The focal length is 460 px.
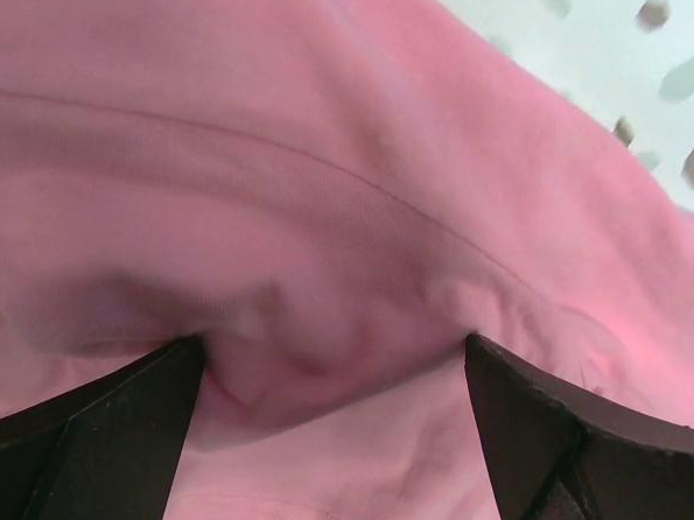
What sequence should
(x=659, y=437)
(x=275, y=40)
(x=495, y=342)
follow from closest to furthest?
(x=659, y=437)
(x=275, y=40)
(x=495, y=342)

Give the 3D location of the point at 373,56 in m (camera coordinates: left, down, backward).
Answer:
(-0.007, -0.052, -0.117)

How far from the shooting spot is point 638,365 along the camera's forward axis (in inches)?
6.18

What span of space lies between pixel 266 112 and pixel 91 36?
44mm

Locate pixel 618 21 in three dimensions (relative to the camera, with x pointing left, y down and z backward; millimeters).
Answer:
(-80, -70, -132)

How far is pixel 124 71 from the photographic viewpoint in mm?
111

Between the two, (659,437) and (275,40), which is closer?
(659,437)

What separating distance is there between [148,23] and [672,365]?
199 millimetres

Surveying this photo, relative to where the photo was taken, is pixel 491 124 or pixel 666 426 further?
pixel 491 124

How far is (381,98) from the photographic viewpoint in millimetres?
118

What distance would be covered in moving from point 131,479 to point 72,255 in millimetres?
59

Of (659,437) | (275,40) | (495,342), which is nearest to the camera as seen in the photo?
(659,437)

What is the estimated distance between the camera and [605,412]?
8.3 cm

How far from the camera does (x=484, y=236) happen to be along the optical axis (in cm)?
13.0

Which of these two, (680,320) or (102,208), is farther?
(680,320)

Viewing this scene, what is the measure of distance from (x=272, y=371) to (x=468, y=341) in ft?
0.202

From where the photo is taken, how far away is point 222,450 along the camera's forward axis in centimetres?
14.4

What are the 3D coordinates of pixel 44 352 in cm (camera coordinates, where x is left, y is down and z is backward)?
(8.5, 2.6, -12.8)

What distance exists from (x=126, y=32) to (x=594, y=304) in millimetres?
156

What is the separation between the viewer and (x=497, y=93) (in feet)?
0.420

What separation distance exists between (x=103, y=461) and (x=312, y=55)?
0.337 ft

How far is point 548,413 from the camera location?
8.5 cm

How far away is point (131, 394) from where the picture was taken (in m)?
0.101
